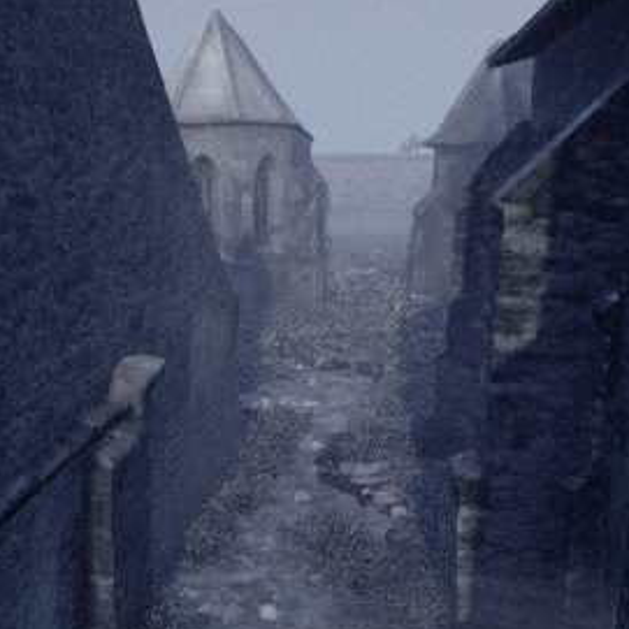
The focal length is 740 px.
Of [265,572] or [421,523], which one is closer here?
[265,572]

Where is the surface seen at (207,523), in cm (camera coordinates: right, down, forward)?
(-164, 313, 1123)

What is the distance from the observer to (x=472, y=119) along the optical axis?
3308cm

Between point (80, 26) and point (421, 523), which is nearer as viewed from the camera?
point (80, 26)

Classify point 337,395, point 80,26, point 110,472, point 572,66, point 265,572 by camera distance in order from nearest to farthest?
point 80,26
point 110,472
point 572,66
point 265,572
point 337,395

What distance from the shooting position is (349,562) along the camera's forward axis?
9919 millimetres

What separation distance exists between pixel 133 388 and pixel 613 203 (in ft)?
17.1

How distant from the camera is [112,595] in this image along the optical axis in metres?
7.45

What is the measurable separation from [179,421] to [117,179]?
12.7 ft

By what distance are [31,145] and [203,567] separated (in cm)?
656

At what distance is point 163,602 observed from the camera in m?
8.71

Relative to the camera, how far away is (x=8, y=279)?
214 inches

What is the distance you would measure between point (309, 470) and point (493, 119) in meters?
23.1

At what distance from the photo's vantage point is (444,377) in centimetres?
1314

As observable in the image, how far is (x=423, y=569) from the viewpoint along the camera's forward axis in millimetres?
9743

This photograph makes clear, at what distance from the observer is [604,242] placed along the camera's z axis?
7396mm

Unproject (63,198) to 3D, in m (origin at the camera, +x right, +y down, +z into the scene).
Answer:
(-2.28, -1.05, 6.57)

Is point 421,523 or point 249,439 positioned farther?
point 249,439

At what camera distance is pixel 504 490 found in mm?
7874

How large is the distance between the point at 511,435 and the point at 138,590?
4304 mm

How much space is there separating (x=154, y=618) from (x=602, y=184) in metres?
6.78

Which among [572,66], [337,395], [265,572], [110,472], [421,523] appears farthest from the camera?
[337,395]

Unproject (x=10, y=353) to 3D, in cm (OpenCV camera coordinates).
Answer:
(-231, 29, 551)
